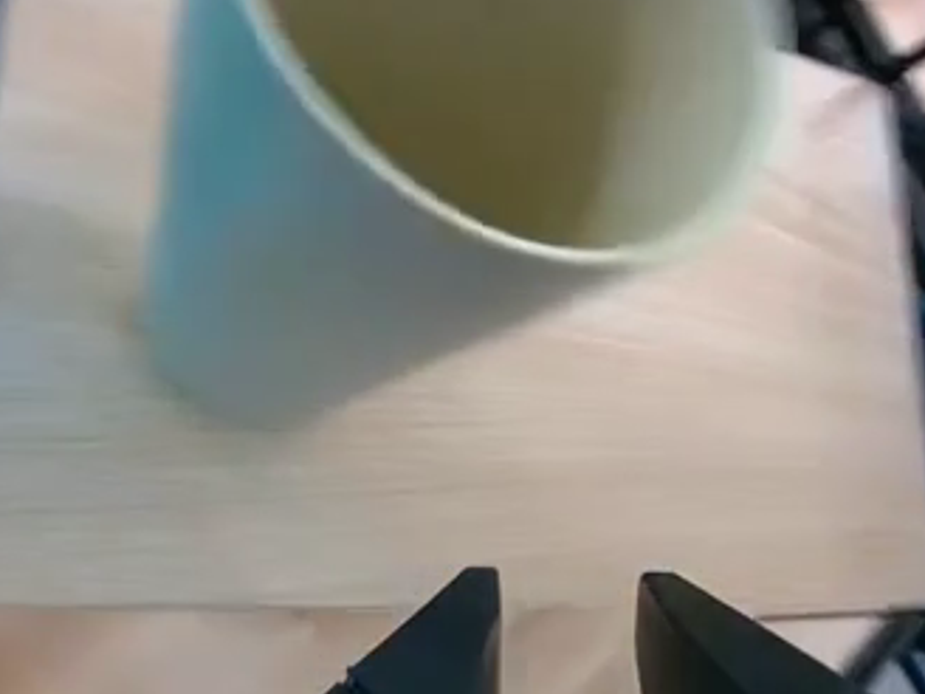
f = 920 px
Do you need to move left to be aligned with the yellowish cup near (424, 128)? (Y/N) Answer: Y
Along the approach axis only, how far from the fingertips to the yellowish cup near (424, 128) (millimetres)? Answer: 71 mm
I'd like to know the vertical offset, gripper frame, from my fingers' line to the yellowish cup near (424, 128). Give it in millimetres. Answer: up by 54 mm
